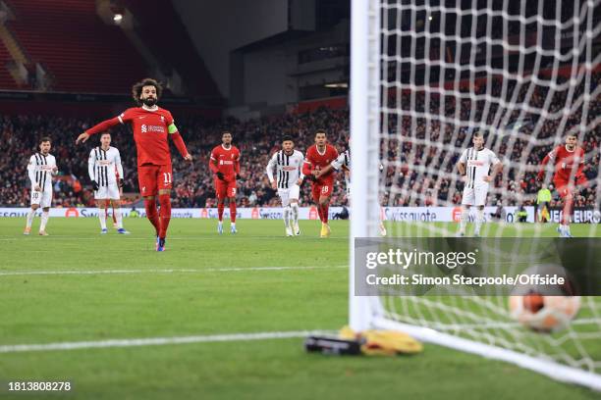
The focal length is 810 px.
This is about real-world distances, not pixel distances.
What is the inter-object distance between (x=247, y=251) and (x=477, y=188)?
629 cm

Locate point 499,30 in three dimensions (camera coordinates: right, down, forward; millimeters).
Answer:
(6028, -5135, 24453)

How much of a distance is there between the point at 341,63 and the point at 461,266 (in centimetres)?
3700

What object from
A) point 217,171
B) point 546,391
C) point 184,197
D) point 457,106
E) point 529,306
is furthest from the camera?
point 184,197

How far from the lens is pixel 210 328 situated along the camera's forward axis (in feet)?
15.5

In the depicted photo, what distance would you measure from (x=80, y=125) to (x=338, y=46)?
1585 centimetres

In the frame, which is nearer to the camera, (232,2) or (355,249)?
(355,249)

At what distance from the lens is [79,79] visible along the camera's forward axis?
47.0m

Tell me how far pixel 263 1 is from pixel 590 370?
4331cm

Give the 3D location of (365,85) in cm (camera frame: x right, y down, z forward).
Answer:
(35, -62, 434)

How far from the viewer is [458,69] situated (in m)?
5.66

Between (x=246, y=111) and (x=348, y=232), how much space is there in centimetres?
3333

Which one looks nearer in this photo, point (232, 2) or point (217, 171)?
point (217, 171)

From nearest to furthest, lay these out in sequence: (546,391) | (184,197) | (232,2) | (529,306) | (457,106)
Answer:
1. (546,391)
2. (529,306)
3. (457,106)
4. (184,197)
5. (232,2)

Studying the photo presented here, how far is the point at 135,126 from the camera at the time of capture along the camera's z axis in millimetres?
11453

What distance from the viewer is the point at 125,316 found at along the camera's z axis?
523 cm

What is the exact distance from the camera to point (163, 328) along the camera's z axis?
4734 mm

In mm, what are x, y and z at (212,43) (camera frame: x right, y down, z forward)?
(-5607, -9993, 51469)

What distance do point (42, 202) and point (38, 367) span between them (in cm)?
1442

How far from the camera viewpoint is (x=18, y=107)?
4791 centimetres

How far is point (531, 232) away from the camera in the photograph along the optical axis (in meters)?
16.5

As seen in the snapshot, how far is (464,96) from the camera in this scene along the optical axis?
599cm

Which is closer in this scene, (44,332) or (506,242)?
(44,332)
